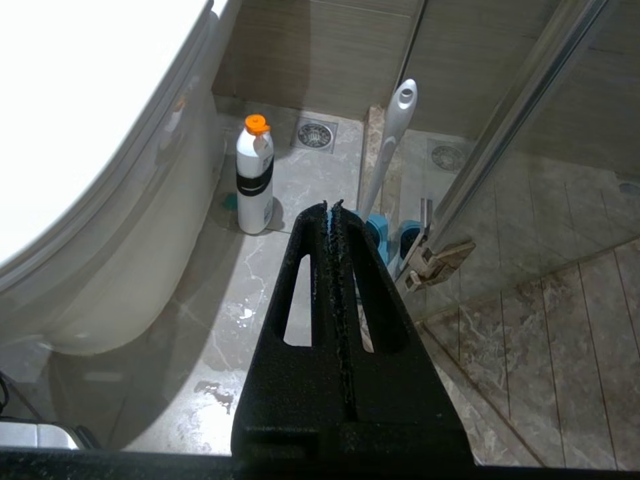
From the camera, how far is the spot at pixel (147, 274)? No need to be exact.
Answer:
Approx. 622 millimeters
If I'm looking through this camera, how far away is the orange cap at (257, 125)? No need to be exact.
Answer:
Approx. 585 millimeters
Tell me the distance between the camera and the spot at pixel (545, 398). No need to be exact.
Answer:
Approx. 667 millimeters
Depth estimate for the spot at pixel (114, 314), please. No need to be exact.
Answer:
Approx. 613 millimeters
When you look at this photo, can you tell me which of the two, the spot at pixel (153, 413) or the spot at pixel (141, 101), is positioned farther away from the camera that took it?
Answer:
The spot at pixel (153, 413)
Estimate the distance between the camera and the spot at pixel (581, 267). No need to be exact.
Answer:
Approx. 768 millimeters
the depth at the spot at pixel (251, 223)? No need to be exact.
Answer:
Approx. 747 millimeters
